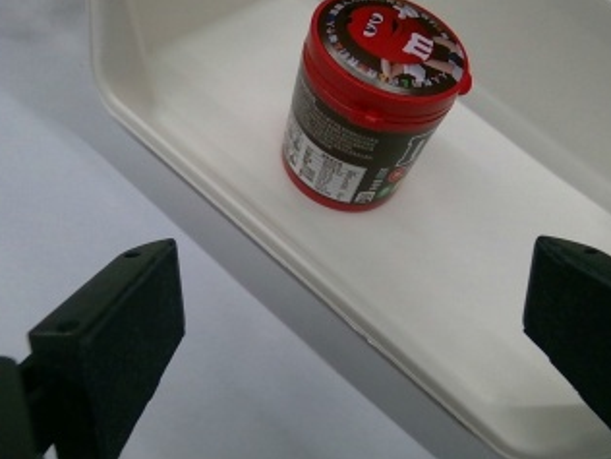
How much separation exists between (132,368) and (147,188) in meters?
0.132

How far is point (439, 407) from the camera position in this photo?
173 mm

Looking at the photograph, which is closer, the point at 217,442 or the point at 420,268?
the point at 217,442

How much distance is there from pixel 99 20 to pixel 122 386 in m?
0.148

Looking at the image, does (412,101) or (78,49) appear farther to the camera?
(78,49)

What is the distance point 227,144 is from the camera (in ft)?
0.701

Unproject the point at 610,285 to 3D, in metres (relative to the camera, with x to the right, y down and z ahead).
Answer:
(0.054, 0.010, 0.073)

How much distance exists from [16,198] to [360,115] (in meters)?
0.146

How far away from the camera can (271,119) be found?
22.9 cm

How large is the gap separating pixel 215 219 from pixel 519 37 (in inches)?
8.27

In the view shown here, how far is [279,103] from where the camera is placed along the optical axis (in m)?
0.235

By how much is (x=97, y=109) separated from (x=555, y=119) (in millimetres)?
265

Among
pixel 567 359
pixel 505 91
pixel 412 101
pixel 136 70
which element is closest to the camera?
pixel 567 359

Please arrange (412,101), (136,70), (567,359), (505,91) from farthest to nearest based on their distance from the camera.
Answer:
(505,91)
(136,70)
(412,101)
(567,359)

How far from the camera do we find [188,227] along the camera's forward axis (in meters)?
0.188

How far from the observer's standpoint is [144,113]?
0.206 meters

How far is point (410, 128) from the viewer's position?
15.7 cm

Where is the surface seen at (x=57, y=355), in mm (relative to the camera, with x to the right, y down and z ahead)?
(-36, 18, 62)

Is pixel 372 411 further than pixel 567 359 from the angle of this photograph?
Yes

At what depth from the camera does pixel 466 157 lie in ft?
0.810

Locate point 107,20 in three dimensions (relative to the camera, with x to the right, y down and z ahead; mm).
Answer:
(-77, -81, 164)

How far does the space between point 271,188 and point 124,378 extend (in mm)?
142

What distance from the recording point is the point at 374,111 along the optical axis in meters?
0.150
